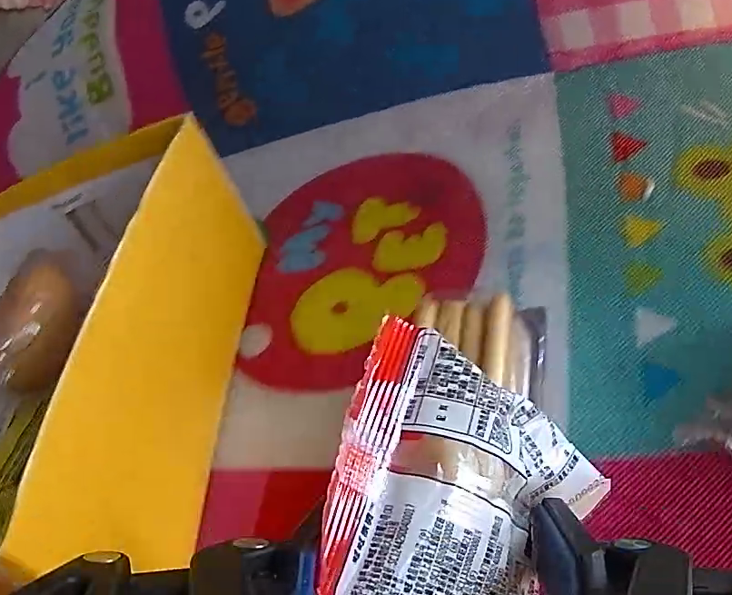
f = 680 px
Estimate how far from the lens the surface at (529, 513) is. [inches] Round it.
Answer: 5 inches or so.
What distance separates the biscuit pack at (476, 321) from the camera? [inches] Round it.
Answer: The biscuit pack at (476, 321) sits about 8 inches away.
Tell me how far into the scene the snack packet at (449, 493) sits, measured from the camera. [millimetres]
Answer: Depth: 120 millimetres.
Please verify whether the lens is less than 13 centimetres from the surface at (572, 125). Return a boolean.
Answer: false
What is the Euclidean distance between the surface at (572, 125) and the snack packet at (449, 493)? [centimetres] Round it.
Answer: That's roughly 21 centimetres.
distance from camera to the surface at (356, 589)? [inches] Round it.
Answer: Approximately 5 inches.
